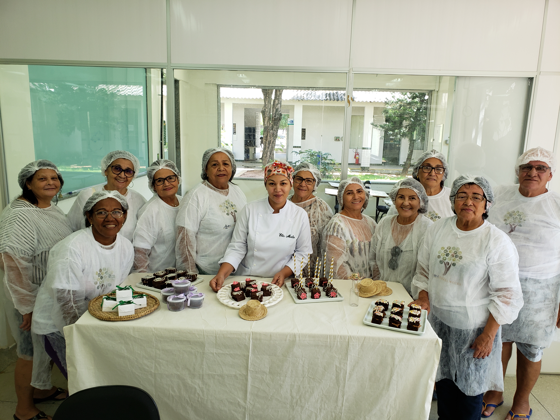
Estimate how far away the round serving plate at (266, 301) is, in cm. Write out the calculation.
Edge pixels: (216, 295), (283, 297)
Physical span: about 34.3 cm
Apparent span = sqrt((283 - 216)^2 + (297 - 295)^2) = 67 px
Focal length: about 420 px
Distance = focal length * physical span / apparent span = 420 * 34.3 / 67 = 215.0 cm
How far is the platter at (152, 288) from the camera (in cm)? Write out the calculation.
Edge pixels: (136, 286), (203, 280)
Physical span: about 38.9 cm
Apparent span = sqrt((203 - 136)^2 + (286 - 280)^2) = 67 px
Distance = focal length * physical span / apparent span = 420 * 38.9 / 67 = 243.9 cm
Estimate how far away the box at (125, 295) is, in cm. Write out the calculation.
Edge pixels: (115, 294), (132, 294)
Physical span: about 8.1 cm
Apparent span = 132 - 115 = 17 px
Distance = focal length * physical span / apparent span = 420 * 8.1 / 17 = 200.1 cm
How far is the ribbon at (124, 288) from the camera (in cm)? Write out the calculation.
Edge pixels: (115, 285), (134, 291)
Physical span: about 9.0 cm
Apparent span = sqrt((134 - 115)^2 + (291 - 285)^2) = 20 px
Distance = focal length * physical span / apparent span = 420 * 9.0 / 20 = 189.0 cm
